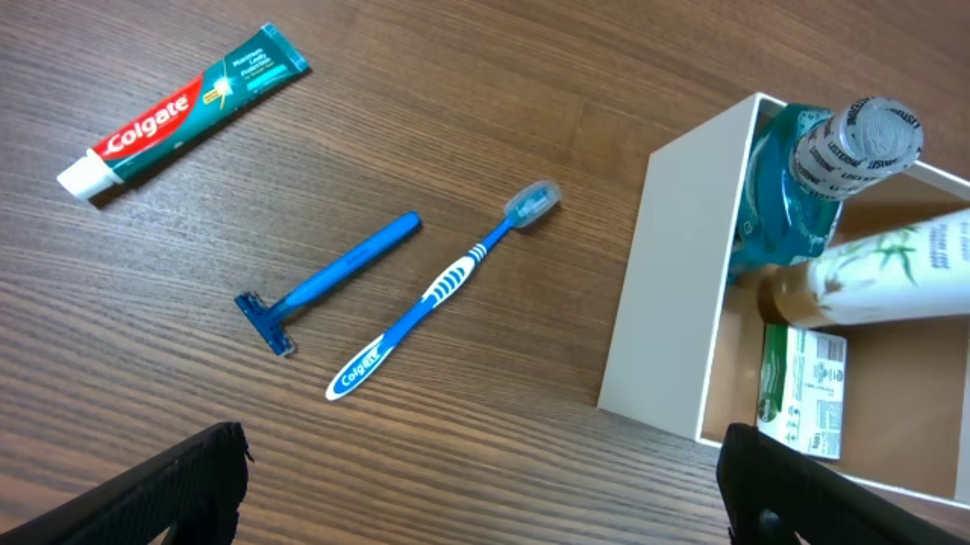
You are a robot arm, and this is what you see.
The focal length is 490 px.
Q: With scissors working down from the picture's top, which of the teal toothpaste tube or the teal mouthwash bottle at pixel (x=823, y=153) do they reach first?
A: the teal toothpaste tube
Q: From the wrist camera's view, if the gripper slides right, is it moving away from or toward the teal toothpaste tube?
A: away from
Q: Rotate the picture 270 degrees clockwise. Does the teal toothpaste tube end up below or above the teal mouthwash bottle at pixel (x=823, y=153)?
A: below
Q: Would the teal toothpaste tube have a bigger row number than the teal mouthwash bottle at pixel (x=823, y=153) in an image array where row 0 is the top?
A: no
